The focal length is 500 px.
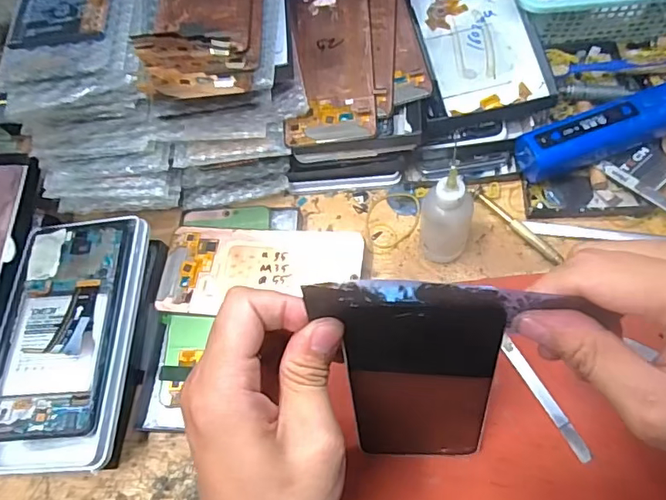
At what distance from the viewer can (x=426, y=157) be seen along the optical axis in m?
0.421

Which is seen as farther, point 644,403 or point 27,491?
point 27,491

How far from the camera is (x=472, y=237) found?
1.300 ft

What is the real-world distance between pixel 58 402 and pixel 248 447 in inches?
8.14

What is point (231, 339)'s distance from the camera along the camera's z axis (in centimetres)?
21.5

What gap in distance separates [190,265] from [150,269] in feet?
0.109

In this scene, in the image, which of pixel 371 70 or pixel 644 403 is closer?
pixel 644 403

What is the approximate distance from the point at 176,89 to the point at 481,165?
0.813ft

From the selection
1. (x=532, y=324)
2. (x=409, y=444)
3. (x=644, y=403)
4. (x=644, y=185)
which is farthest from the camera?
(x=644, y=185)

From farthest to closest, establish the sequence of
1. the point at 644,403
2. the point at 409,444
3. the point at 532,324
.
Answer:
the point at 409,444, the point at 532,324, the point at 644,403

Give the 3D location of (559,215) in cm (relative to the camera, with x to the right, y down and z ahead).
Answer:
(17.9, -2.7, 38.3)

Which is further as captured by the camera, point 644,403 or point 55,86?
point 55,86

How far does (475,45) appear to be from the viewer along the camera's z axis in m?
0.419

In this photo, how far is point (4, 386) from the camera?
36.0cm

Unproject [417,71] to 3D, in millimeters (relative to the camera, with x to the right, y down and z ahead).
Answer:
(65, -137, 378)

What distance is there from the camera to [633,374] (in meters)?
0.190

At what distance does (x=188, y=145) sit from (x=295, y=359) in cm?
22.3

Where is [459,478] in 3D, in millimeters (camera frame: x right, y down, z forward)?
(84, 150, 325)

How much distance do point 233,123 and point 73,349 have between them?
19.0cm

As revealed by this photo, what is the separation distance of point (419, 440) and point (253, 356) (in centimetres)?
15.6

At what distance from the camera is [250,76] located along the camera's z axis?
325 mm

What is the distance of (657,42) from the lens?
16.87 inches

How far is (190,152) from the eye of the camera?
0.388 meters
